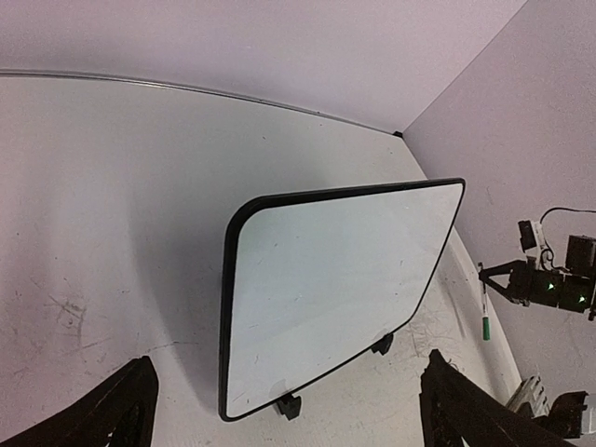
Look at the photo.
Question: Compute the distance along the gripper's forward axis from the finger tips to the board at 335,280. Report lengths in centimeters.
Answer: 12.7

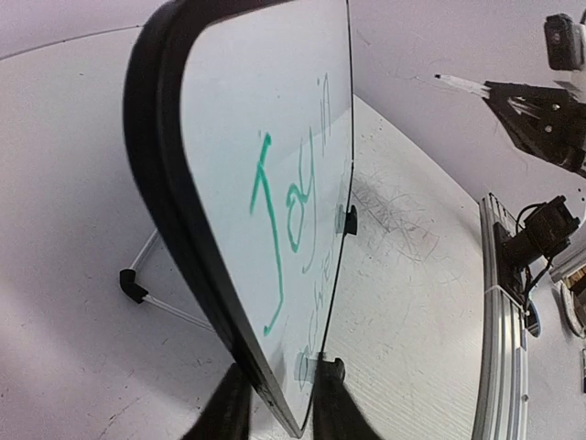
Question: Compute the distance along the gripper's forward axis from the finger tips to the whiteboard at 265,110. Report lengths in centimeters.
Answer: 1.3

